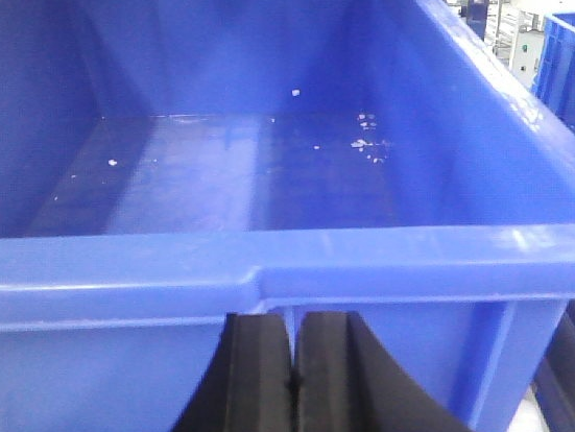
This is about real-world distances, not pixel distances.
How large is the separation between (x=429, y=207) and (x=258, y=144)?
252 mm

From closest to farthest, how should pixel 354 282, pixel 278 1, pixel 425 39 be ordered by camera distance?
pixel 354 282, pixel 425 39, pixel 278 1

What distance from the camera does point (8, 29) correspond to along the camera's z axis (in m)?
0.426

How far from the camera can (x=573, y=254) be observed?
0.468 ft

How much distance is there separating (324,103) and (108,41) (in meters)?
0.247

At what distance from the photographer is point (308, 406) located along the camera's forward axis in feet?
0.270

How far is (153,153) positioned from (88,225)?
127mm

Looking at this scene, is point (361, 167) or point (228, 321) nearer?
point (228, 321)

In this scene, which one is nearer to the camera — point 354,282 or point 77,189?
point 354,282

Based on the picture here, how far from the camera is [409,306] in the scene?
0.565 feet

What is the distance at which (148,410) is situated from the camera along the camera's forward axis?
0.641 feet

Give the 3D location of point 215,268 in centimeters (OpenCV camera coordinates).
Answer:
(-1.9, 1.4, 14.0)

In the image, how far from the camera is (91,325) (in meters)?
0.144

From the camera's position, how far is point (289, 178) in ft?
1.614

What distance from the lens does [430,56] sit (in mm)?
329

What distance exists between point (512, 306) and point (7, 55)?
0.422 m

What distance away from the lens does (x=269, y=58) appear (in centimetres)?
57.6

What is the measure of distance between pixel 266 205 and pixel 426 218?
0.508ft

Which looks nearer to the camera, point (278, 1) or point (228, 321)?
point (228, 321)

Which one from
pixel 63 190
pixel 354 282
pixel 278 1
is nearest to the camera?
pixel 354 282

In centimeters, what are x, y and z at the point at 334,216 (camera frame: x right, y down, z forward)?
(4.0, 0.0, 43.9)

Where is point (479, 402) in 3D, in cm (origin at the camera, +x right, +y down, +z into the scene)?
(7.2, 7.0, 19.8)

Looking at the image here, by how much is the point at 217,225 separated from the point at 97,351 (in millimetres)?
266
